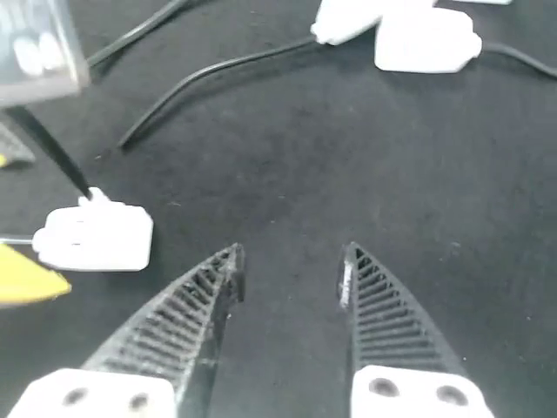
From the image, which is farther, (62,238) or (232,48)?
(232,48)

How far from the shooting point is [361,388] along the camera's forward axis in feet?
0.25

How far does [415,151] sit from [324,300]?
9.9 cm

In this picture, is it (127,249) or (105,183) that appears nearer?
(127,249)

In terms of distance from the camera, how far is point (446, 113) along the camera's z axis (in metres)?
0.23

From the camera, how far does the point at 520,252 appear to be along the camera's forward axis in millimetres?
220

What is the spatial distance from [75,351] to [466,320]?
209 millimetres

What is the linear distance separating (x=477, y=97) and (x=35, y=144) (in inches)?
10.09

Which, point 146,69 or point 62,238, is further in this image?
point 146,69

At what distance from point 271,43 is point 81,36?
0.369 ft

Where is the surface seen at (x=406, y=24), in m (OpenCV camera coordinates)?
(0.073, -0.099, 0.219)

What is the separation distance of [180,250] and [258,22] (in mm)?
142

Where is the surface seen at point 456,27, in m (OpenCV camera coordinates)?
(0.100, -0.096, 0.218)

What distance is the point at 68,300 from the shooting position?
213 millimetres

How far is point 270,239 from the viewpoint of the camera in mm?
219

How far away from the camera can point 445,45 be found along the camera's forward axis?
0.22 m

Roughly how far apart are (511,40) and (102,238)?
259mm

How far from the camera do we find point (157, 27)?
23.6cm

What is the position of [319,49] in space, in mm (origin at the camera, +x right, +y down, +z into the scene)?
(28, -92, 236)

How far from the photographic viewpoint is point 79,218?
200mm

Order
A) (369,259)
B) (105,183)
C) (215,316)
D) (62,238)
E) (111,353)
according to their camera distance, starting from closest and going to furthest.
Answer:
(111,353), (215,316), (369,259), (62,238), (105,183)

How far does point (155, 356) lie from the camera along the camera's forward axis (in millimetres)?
85

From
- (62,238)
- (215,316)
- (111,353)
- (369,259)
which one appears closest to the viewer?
(111,353)
